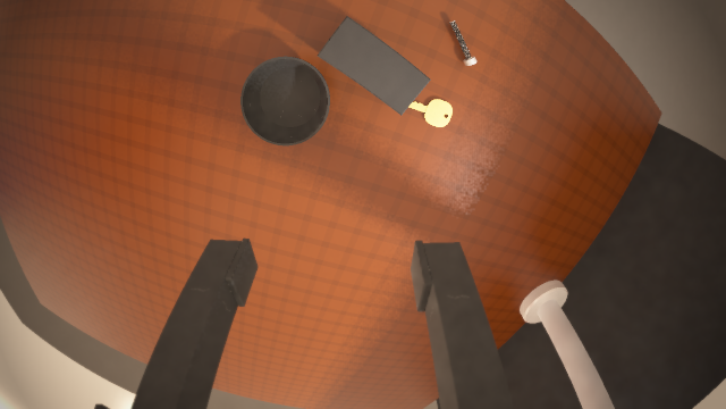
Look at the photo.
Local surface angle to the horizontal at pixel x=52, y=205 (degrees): 0°
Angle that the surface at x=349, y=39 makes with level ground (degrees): 0°
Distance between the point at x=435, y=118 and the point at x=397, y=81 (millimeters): 72 mm
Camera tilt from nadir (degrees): 30°
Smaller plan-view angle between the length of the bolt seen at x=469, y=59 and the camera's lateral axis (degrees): 61°
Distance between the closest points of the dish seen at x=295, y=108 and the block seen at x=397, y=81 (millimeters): 9 mm
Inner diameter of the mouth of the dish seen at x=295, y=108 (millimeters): 70 mm
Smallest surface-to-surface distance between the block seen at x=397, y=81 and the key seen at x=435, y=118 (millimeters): 4 mm
